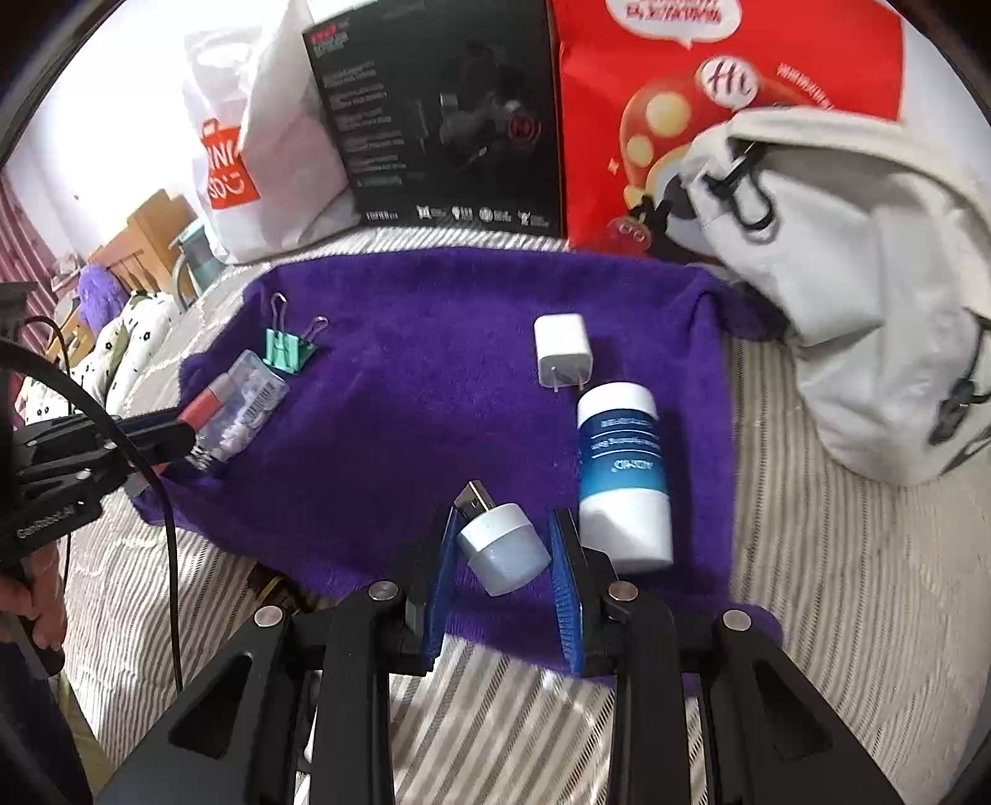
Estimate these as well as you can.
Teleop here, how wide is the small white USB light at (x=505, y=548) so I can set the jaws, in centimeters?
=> It's about 2.2 centimeters across.
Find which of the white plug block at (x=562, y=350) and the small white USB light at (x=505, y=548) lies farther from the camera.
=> It would be the white plug block.
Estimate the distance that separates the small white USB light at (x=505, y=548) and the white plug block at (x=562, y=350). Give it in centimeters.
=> About 10.9 centimeters.
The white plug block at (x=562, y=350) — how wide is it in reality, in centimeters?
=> Probably around 2.7 centimeters.
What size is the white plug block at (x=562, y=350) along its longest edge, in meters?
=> It measures roughly 0.039 meters.
